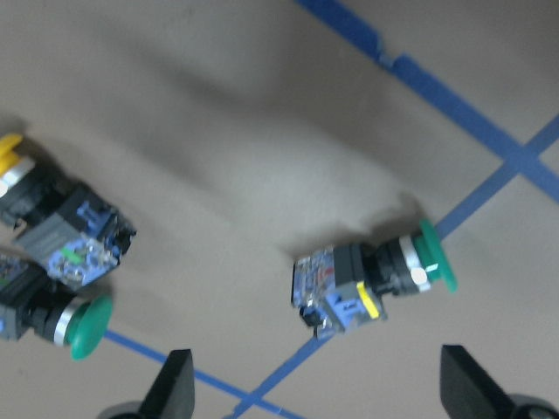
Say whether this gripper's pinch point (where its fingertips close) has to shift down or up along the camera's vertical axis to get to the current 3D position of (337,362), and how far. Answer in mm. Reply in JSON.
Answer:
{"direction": "down", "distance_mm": 45}

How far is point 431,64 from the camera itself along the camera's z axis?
173 mm

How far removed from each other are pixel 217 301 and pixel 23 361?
0.166m

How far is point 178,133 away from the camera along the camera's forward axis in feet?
0.640

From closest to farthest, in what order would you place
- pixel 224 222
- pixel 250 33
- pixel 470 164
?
pixel 250 33, pixel 470 164, pixel 224 222

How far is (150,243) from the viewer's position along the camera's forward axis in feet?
0.756

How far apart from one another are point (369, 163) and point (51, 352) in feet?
0.842

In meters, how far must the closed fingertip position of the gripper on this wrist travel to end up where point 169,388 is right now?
0.062

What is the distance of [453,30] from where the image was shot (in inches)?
6.51

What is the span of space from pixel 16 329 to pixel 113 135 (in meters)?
0.122

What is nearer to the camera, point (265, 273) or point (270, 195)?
point (270, 195)

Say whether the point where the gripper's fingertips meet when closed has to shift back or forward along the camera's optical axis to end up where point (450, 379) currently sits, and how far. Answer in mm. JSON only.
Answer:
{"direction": "back", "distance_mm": 25}

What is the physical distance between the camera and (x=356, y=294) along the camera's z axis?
19.9 centimetres

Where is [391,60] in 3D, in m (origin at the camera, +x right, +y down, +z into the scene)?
(0.046, -0.064, 0.171)

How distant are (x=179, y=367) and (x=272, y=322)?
132 millimetres

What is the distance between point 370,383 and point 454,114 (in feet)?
0.635

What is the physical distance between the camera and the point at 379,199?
0.208m

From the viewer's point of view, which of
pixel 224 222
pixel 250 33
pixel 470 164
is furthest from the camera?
pixel 224 222

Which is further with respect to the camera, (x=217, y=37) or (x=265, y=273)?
(x=265, y=273)

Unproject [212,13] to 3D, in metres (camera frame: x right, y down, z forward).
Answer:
(-0.029, -0.082, 0.167)

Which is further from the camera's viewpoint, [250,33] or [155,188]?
[155,188]

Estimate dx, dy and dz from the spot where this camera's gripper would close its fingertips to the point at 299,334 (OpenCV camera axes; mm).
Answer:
(-1, 23, 102)

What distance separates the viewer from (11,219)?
0.190m

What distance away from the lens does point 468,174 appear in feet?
0.649

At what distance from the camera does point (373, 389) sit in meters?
0.287

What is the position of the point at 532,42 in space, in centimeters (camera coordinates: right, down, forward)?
(10.3, -6.9, 16.6)

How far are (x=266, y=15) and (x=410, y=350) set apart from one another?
0.217m
